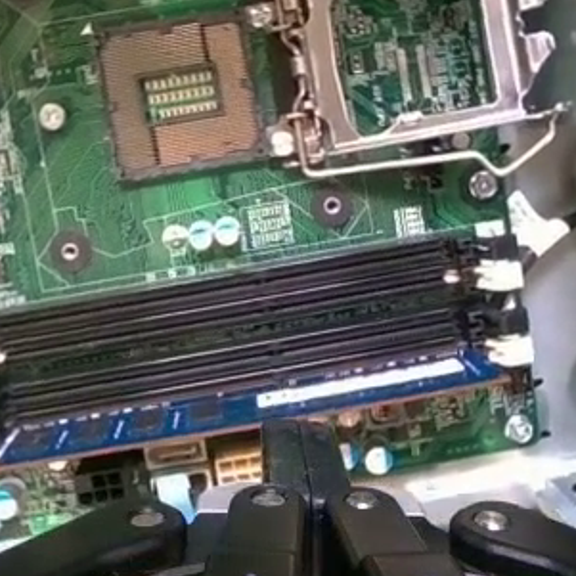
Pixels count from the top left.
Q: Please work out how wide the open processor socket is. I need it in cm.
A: 4.0 cm.
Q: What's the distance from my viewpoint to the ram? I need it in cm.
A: 19.4 cm.
